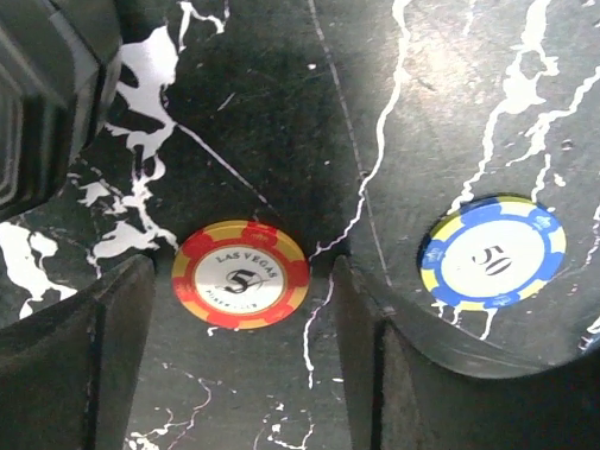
**How far is the spot at pixel (x=38, y=379) from the spot at pixel (x=51, y=235) in mm? Roughly is fine.**
79 mm

**In this picture, how far from the camera is the spot at pixel (x=334, y=378) in mm? Roughly is fine.**
184 mm

**What depth would a depth sensor at the camera report for the spot at pixel (x=122, y=374) in mm? Roughly is fine.**
116 mm

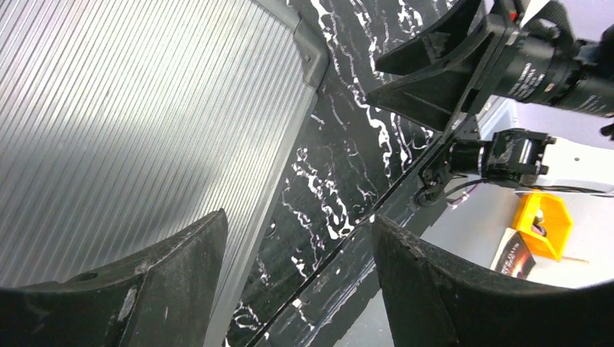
**How far is the spot at pixel (x=450, y=84) from the spot at pixel (x=170, y=241) in mm? Roughly is fine.**
253 mm

**In this picture, how far from the camera is the spot at pixel (x=413, y=202) in mm? Roughly is fine.**
532 mm

**What depth would a depth sensor at the camera report for the spot at pixel (x=264, y=269) in mm? Roughly is fine.**
369 mm

